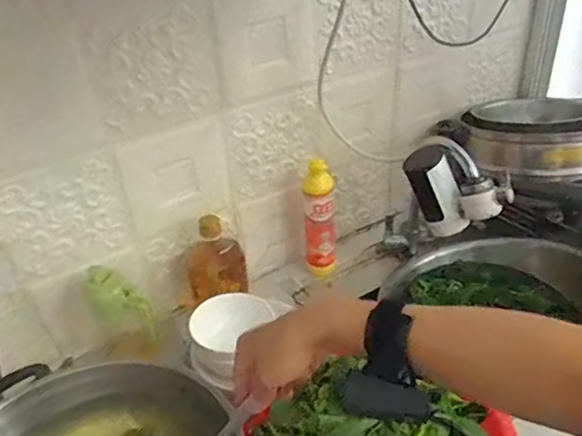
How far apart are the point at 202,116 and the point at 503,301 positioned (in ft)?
2.140

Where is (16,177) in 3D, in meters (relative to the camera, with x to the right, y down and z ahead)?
(-0.372, -0.055, 0.803)

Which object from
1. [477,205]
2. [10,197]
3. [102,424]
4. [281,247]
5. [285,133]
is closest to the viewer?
[102,424]

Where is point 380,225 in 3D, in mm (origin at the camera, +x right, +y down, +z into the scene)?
(203, 18, 1294)

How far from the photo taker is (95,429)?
0.701 m

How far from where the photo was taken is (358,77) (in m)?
1.082

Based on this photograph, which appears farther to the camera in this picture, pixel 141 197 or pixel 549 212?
pixel 549 212

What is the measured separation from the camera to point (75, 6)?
72.1cm

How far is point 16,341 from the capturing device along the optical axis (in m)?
0.916

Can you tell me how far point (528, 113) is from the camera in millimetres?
1513

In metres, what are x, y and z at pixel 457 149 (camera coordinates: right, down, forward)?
(0.274, -0.113, 0.936)

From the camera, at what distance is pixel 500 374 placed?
16.07 inches

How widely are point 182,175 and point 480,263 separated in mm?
663

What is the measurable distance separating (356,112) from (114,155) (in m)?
0.484

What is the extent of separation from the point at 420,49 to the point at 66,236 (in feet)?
2.412

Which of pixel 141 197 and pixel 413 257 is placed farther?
pixel 413 257

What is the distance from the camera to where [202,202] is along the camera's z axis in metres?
0.989

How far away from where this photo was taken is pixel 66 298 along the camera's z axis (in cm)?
95.0

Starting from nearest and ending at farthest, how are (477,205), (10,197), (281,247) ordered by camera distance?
(10,197) < (477,205) < (281,247)

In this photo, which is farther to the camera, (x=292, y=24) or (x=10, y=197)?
(x=292, y=24)

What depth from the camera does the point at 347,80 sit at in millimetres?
1077

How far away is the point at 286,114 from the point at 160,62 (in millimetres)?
256
